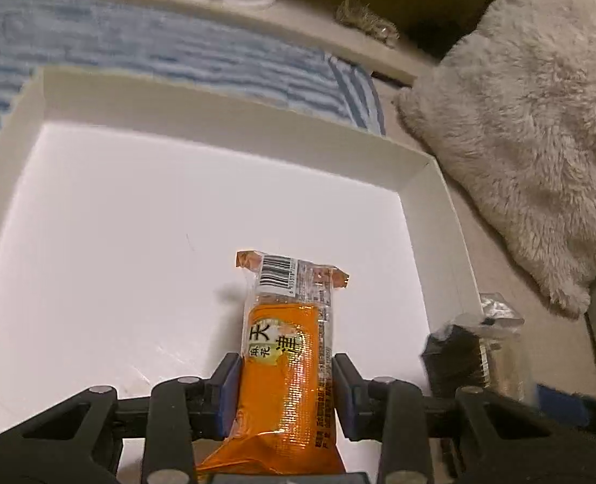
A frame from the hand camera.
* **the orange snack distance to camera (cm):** 13.2
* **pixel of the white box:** (445, 221)
